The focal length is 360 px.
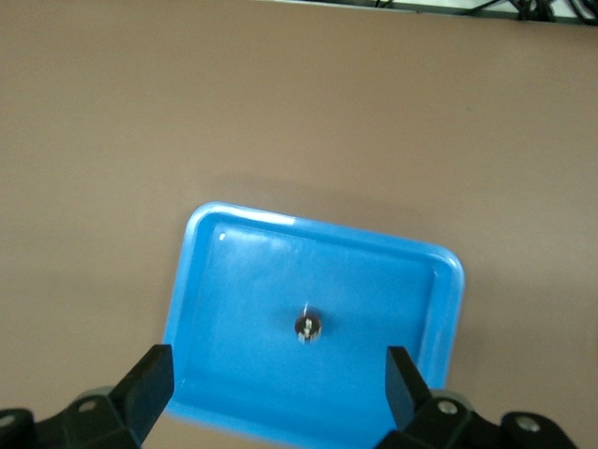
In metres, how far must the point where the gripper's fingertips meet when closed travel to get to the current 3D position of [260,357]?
0.313

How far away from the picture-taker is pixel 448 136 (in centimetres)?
45.2

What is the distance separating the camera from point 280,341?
45.6 cm

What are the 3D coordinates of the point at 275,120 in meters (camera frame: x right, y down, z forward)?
(-0.035, -0.140, 0.467)

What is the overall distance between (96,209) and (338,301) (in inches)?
13.41

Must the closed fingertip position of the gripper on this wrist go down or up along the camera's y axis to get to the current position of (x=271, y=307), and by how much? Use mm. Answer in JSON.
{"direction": "down", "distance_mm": 37}

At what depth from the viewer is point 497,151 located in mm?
447

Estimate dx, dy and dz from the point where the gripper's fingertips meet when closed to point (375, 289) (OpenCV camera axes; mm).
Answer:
(101, 13, 286)

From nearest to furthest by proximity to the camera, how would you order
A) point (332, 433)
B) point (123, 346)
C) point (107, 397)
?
point (107, 397) < point (332, 433) < point (123, 346)

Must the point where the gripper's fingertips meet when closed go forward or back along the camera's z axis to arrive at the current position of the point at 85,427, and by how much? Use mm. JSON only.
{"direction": "back", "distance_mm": 71}

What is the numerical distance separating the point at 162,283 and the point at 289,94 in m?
0.295

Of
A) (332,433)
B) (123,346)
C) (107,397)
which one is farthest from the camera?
(123,346)

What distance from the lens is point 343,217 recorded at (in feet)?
1.499

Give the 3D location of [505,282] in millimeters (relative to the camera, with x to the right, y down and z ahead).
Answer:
(250, 66, 441)

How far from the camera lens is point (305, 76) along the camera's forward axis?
46.7 centimetres

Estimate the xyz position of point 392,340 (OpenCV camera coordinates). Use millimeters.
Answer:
(112, 138, 447)

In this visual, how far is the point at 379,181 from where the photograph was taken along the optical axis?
0.456m

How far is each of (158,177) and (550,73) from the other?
51.5 centimetres

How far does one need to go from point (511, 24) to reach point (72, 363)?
71.4 cm

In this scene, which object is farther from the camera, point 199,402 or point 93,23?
point 93,23

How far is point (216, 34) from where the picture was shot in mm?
476

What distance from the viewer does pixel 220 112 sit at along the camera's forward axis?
1.549 ft

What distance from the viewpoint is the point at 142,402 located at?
0.122 metres

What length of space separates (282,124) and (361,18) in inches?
6.75

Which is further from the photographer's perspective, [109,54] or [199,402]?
[109,54]

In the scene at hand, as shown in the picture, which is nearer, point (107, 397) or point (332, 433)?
point (107, 397)

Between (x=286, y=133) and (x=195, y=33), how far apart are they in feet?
0.603
